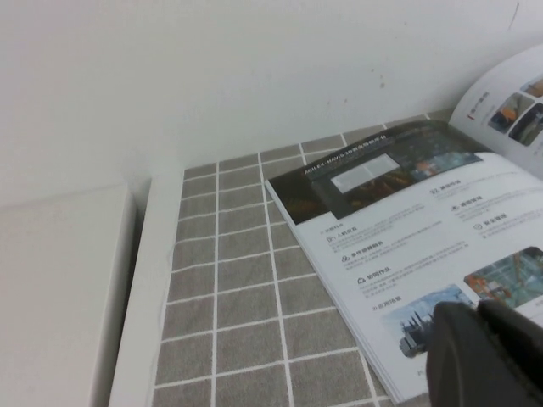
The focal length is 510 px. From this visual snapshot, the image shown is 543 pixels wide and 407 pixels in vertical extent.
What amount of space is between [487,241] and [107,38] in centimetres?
38.4

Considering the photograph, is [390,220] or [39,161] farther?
[39,161]

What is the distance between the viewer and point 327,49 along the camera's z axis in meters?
0.532

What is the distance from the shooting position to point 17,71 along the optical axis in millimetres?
502

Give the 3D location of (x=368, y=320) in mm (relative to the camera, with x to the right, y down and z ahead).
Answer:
(68, 76, 350)

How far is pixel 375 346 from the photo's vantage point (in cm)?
33.2

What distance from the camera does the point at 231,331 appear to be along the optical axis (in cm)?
37.1

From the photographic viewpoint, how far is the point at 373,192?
470 millimetres

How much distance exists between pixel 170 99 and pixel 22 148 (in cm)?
16.9

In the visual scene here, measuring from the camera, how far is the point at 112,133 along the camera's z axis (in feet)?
1.832

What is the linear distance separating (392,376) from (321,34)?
0.350 meters

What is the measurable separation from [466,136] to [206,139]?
0.281 m

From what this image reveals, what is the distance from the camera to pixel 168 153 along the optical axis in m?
0.583

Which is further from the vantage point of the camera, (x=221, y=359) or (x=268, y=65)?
(x=268, y=65)

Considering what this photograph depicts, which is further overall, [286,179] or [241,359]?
[286,179]

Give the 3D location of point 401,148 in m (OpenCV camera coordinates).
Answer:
(0.136, -0.063, 0.524)

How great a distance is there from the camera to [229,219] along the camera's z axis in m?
0.495

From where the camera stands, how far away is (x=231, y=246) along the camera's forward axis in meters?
0.458

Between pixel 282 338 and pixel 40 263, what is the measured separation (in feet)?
0.903

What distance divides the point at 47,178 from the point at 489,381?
58.2 centimetres

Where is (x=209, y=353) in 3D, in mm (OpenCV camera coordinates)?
(-41, 100, 358)
